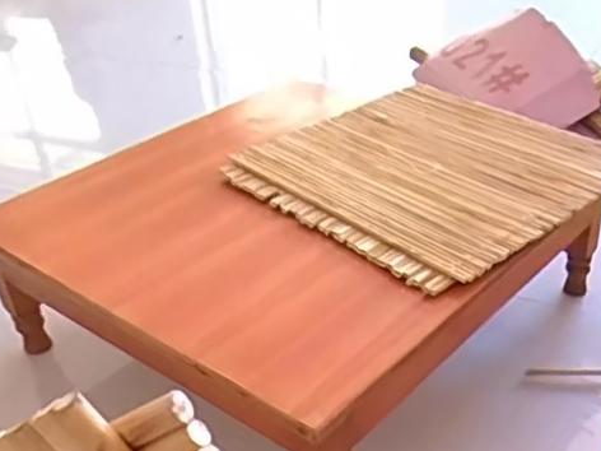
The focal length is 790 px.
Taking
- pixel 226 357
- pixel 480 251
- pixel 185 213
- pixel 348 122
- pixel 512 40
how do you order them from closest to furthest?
pixel 226 357 < pixel 480 251 < pixel 185 213 < pixel 348 122 < pixel 512 40

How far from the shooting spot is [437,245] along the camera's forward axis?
38.79 inches

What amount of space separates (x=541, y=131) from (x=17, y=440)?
1.104m

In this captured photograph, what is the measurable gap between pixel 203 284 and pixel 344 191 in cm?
29.0

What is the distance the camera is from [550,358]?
1302 millimetres

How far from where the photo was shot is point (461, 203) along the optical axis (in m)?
1.066

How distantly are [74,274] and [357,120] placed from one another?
0.517 m

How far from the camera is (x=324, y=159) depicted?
1.201m

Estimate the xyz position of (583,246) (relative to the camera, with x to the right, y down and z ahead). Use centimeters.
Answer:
(44.3, 3.2, 119.5)

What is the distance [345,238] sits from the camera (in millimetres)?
1040

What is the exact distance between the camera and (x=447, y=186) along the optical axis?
3.622 ft

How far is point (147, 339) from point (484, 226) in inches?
17.37

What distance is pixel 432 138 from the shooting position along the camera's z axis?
47.67 inches

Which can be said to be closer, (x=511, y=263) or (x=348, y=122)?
(x=511, y=263)

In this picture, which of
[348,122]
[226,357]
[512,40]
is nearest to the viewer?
[226,357]

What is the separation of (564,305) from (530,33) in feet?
1.827

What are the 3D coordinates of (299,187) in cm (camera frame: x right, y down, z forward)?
(0.1, -5.2, 112.8)

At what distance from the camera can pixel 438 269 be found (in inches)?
37.00

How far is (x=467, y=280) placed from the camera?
92.8 cm

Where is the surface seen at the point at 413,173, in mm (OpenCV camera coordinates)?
(164, -75, 1141)

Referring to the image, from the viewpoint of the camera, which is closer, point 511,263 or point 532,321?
point 511,263

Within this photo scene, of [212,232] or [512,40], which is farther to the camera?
[512,40]

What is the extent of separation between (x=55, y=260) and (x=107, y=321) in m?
0.101
